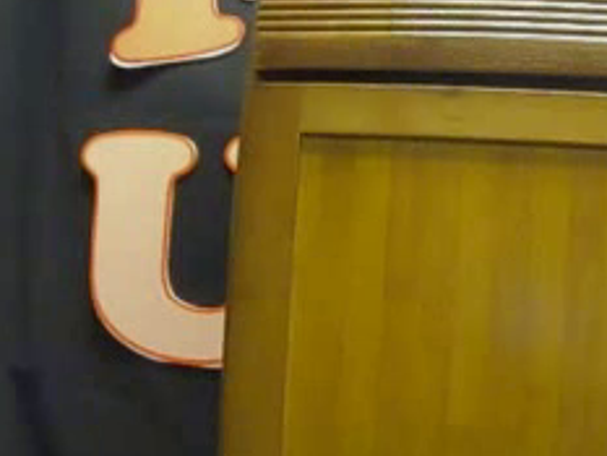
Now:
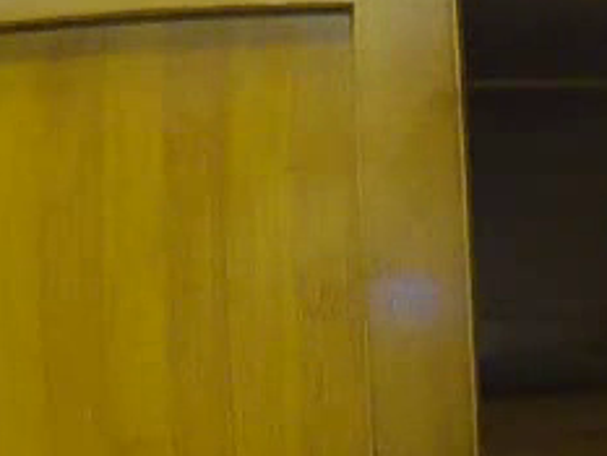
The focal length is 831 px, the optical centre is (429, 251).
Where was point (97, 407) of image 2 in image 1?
[516, 367]
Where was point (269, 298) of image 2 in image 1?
out of view
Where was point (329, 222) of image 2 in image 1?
out of view
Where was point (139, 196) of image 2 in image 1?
[554, 250]
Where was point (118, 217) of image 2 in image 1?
[541, 260]
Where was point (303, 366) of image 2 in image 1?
out of view
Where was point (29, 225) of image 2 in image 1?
[487, 261]
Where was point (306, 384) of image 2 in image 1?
out of view
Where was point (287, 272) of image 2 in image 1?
out of view
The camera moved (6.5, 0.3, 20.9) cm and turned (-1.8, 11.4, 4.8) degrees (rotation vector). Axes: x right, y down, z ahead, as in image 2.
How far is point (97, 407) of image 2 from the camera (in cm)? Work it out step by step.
In image 1: (516, 367)
Lens distortion: too large to triangulate
Depth: about 23.7 cm
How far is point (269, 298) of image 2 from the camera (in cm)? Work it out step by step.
In image 1: out of view, so can't triangulate
Depth: about 24.6 cm
